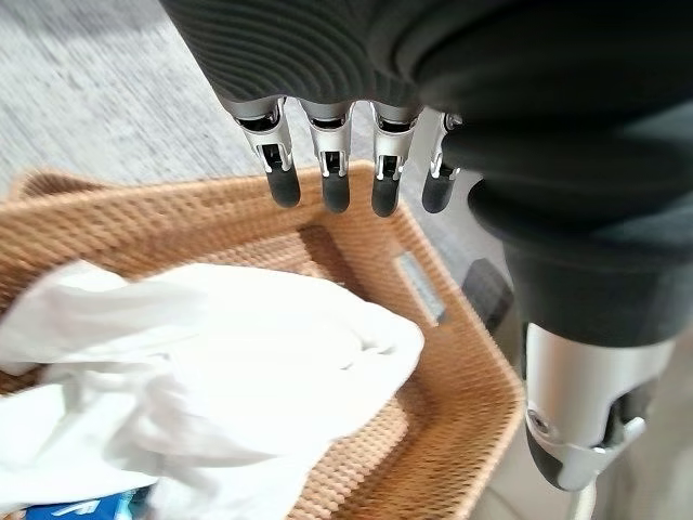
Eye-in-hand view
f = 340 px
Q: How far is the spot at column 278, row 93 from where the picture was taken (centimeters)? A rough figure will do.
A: 8 cm, roughly.
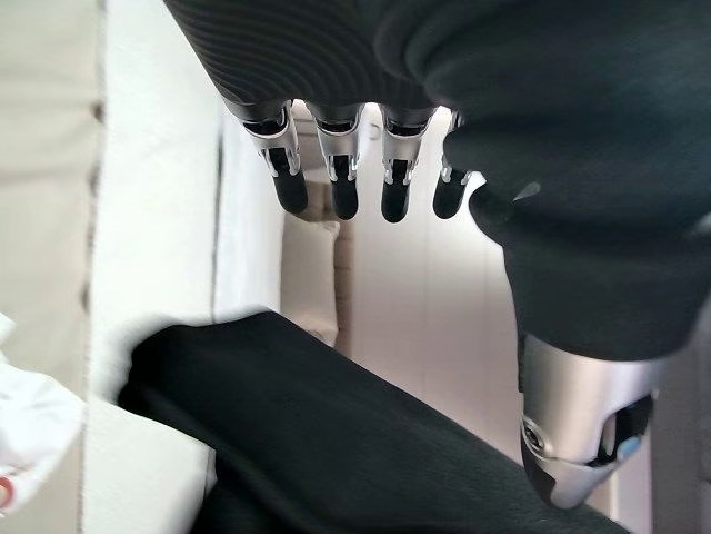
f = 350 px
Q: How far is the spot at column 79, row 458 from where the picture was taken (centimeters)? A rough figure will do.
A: 48 cm, roughly.
